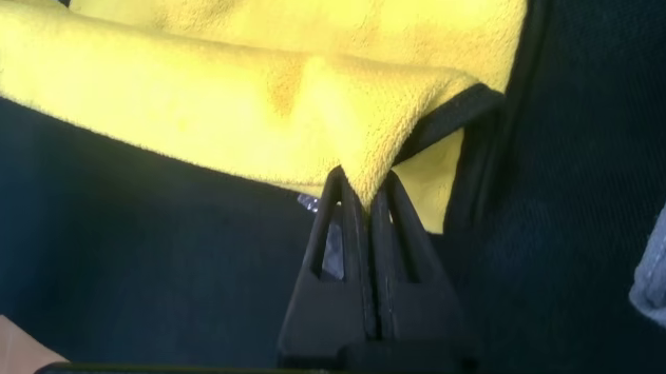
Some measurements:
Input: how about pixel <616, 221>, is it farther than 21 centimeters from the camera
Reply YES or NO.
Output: NO
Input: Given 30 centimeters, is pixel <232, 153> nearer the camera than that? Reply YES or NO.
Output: YES
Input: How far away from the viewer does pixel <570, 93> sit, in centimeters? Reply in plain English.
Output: Relative to the camera, pixel <570, 93> sits at a depth of 15.4 centimeters.
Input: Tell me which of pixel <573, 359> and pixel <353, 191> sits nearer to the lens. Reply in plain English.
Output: Of pixel <573, 359> and pixel <353, 191>, the lower depth value goes to pixel <353, 191>.
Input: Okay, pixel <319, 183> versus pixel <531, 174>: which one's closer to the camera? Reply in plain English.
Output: Looking at pixel <319, 183> and pixel <531, 174>, what sits nearer the lens is pixel <319, 183>.
